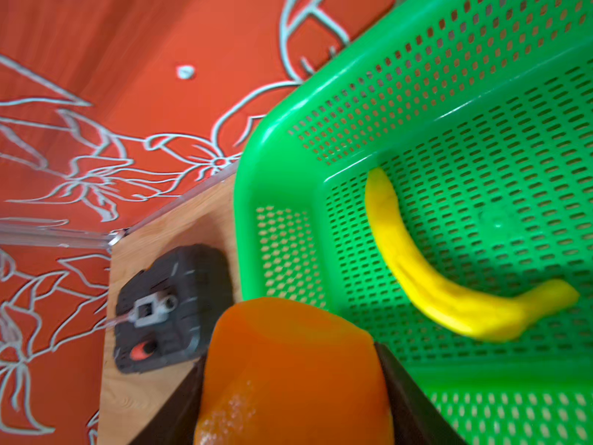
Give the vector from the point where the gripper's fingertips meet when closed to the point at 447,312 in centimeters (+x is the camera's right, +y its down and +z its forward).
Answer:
(10.4, 1.0, 7.7)

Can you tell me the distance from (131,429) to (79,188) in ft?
1.452

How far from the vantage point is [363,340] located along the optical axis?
86mm

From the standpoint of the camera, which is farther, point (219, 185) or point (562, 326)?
point (219, 185)

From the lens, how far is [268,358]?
0.074 metres

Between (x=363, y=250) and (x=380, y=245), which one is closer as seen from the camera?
(x=380, y=245)

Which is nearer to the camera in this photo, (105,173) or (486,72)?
(486,72)

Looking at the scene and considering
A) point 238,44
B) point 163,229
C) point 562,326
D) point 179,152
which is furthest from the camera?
point 163,229

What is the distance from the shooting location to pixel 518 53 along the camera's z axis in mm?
177

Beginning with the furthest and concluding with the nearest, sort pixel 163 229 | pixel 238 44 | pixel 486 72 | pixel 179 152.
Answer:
pixel 163 229 → pixel 179 152 → pixel 238 44 → pixel 486 72

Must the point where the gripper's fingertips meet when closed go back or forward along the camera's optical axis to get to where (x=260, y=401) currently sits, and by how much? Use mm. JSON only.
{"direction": "back", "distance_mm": 27}

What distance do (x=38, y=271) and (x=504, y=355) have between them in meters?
0.870

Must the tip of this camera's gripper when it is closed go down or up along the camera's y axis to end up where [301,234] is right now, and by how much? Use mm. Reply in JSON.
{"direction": "up", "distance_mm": 36}

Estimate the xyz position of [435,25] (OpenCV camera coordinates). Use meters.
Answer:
(0.091, -0.120, 0.158)

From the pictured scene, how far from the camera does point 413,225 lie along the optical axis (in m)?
0.223

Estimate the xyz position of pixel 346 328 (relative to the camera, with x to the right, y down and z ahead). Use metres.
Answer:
(0.017, 0.034, 0.088)

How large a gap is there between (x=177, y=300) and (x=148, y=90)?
0.243 metres

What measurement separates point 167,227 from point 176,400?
0.503 metres

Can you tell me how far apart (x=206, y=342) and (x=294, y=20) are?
0.344 metres

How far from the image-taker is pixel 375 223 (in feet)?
0.702

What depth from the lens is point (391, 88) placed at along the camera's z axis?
0.197m

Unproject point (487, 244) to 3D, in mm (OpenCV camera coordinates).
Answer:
(146, 15, 190)

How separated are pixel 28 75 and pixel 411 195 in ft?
1.297

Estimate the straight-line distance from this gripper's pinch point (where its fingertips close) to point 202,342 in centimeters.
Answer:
25.6

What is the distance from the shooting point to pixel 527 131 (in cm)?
18.4

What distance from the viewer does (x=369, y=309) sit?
238 mm

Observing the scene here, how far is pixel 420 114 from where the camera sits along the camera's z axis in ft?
0.717
